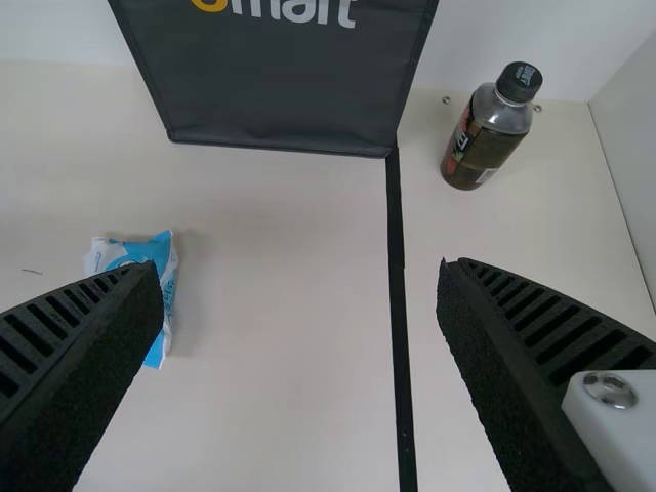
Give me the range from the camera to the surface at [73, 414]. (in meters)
0.072m
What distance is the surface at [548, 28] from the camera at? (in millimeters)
516mm
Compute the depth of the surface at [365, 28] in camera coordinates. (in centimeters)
38.1cm
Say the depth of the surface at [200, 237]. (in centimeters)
47.5cm
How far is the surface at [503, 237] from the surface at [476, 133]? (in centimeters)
13.9cm
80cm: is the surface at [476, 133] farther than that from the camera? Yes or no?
No
